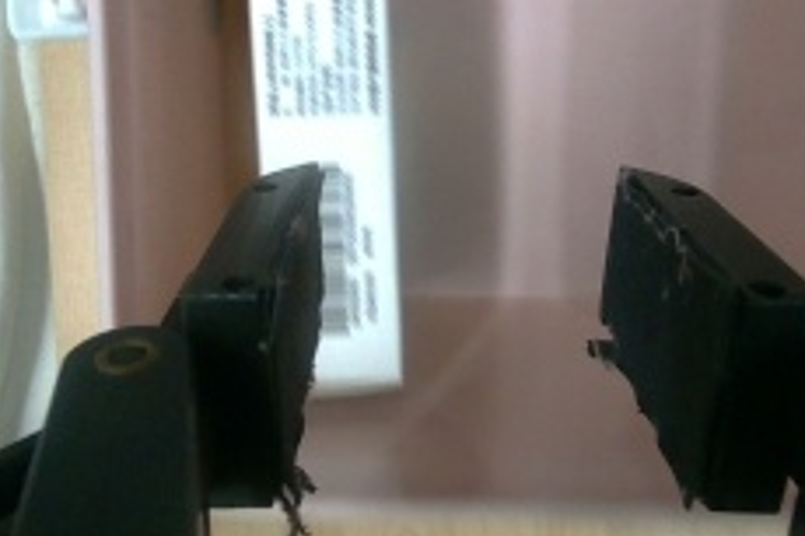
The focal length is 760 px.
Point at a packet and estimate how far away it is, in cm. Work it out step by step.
Pixel: (327, 40)
Edge pixels: (252, 87), (388, 81)
Span in the image = √((388 − 252)² + (87 − 81)²) = 136 px
Real span ≈ 2.8 cm
Distance from the camera = focal length × real span ÷ span in the image = 760 × 2.8 ÷ 136 = 15.6 cm
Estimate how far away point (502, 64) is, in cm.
24.8
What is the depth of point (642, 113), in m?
0.25
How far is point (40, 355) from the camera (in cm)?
30.2
